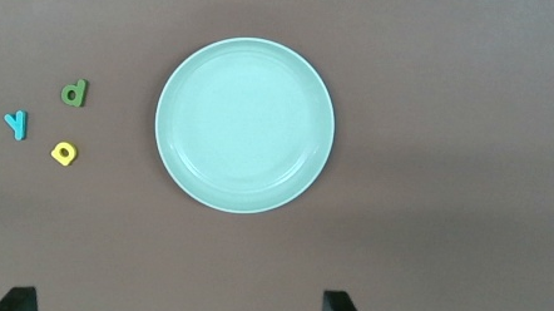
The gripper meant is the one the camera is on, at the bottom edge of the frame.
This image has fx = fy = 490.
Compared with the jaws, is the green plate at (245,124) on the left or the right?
right
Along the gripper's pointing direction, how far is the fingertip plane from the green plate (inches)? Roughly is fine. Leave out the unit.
16
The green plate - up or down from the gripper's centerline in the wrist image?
up
